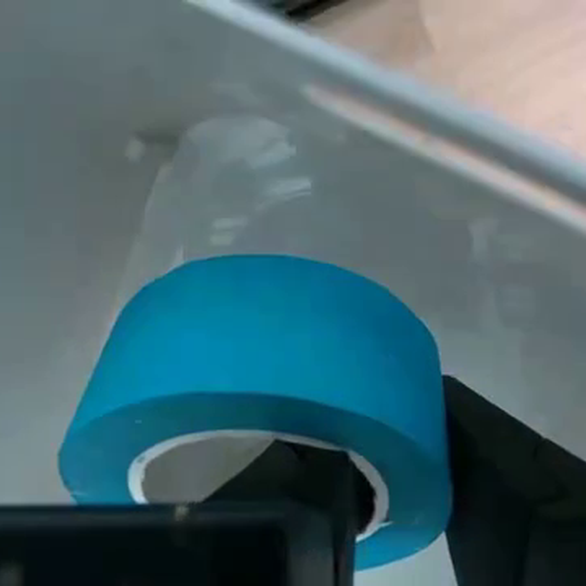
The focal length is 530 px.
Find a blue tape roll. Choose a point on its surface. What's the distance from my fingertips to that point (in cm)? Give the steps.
Where the fingertips would meet: at (390, 390), depth ≈ 11.0 cm
Blue tape roll: at (264, 391), depth ≈ 6.6 cm
Ahead = object depth − fingertip depth = 6.6 − 11.0 = -4.4 cm
Right of the fingertips ≈ -2.0 cm
Down from the fingertips ≈ -0.7 cm
Straight-line distance = √(ahead² + right² + down²) = √((-4.4)² + (-2.0)² + (-0.7)²) = 4.9 cm
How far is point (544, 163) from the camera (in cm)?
12.4
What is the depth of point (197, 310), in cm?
7.5
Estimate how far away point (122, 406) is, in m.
0.07
